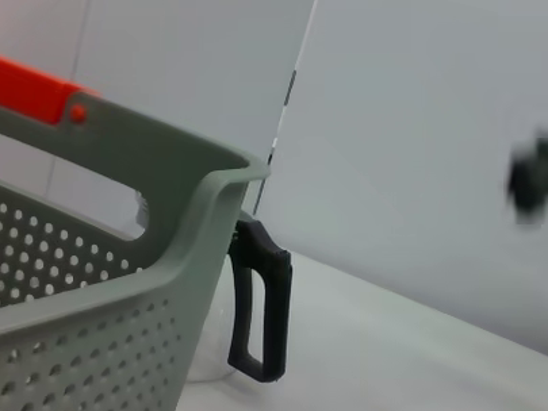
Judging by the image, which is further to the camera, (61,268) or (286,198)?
(286,198)

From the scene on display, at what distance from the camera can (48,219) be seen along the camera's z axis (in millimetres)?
439

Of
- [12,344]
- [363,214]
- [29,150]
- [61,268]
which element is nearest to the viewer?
[12,344]

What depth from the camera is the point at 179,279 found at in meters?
0.306

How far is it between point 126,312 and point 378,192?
66.9 cm

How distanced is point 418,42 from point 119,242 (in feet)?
1.864

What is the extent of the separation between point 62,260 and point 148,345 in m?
0.131

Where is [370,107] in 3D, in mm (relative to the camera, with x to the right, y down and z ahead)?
(109, -111, 927)

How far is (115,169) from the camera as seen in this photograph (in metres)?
0.419

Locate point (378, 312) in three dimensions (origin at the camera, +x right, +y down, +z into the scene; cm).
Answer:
(10.7, 11.1, 84.0)

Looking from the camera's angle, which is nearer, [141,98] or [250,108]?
[141,98]

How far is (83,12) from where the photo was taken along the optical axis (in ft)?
2.031

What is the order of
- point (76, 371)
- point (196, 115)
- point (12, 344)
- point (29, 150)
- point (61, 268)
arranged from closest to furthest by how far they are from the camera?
point (12, 344), point (76, 371), point (61, 268), point (29, 150), point (196, 115)

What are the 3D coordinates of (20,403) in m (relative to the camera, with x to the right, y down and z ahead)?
(-0.077, 0.060, 0.256)

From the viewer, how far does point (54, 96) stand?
435 mm

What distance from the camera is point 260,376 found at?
1.847 ft

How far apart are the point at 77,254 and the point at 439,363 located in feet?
1.387

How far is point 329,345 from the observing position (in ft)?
2.341

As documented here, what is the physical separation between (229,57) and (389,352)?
32.6cm

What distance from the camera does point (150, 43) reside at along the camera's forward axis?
0.702 m

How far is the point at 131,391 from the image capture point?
32.1cm

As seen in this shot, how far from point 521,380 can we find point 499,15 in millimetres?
378
